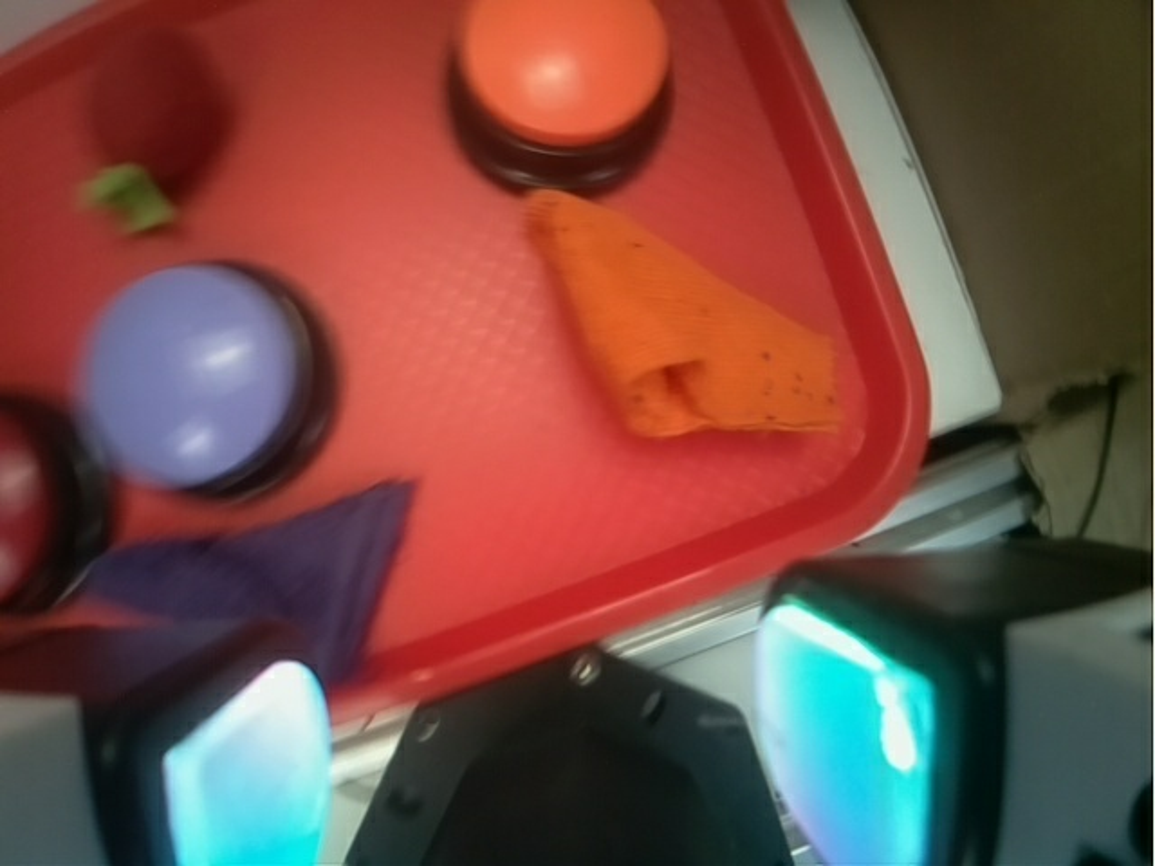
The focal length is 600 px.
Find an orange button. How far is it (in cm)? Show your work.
Location: (563, 71)
Edge pixels: (462, 73), (665, 73)
Span in pixels = 665 - 462 = 203 px
Physical span ≈ 7.1 cm
Depth = focal length * physical span / span in pixels = 600 * 7.1 / 203 = 21.0 cm
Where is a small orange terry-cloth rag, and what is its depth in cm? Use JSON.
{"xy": [692, 356], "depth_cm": 17.1}
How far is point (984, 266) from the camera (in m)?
0.23
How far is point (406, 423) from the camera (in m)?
0.23
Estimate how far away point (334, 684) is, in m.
0.21
